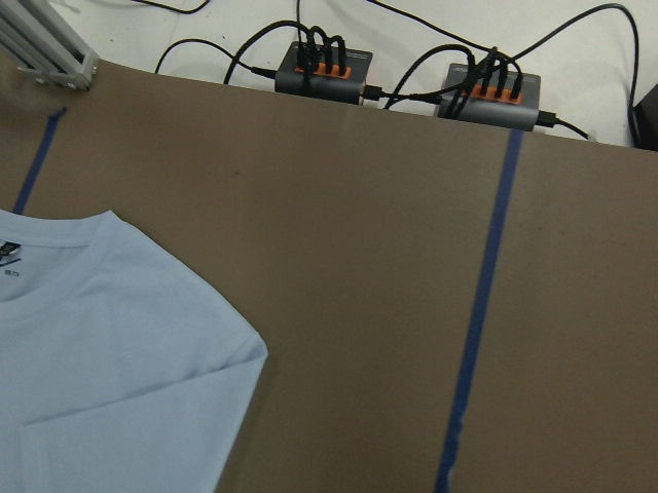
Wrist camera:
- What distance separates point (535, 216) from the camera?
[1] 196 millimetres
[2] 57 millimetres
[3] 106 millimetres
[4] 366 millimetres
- 4
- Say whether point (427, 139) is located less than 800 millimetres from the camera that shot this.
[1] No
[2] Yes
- 2
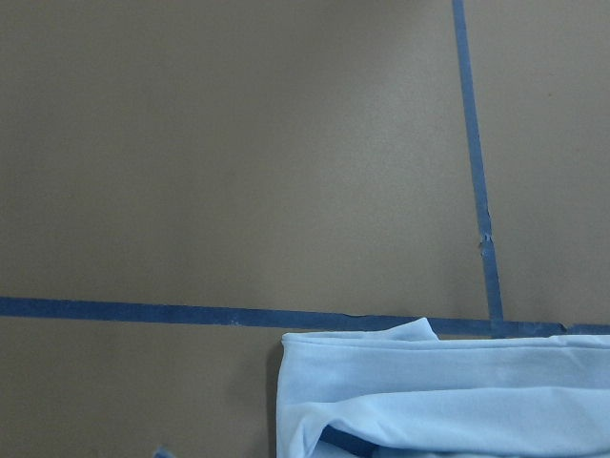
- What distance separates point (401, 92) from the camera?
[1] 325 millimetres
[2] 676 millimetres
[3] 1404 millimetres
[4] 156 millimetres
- 1
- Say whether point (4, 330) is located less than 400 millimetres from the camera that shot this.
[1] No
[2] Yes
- 2
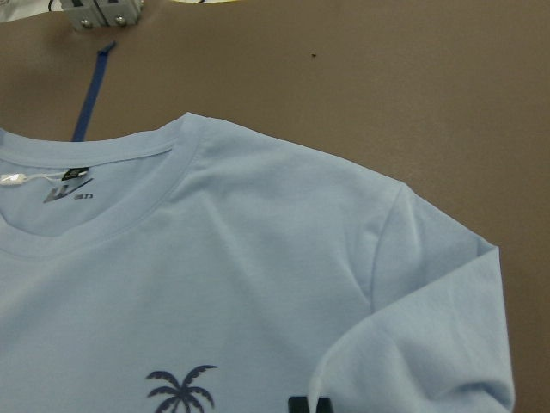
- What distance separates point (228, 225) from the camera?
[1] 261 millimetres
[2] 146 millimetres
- 1
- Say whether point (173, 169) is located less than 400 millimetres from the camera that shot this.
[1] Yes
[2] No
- 1
